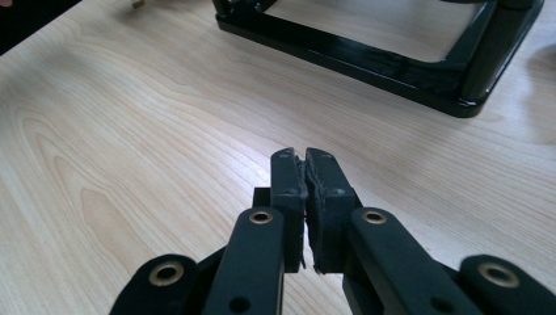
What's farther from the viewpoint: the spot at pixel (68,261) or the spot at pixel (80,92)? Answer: The spot at pixel (80,92), I'd say.
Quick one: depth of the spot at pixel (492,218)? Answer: It's roughly 15.9 centimetres from the lens.
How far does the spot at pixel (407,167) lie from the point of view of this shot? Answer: 18.6 centimetres from the camera.
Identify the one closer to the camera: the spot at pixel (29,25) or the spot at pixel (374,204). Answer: Closer: the spot at pixel (374,204)
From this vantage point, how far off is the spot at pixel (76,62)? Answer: The depth is 34.4 centimetres.
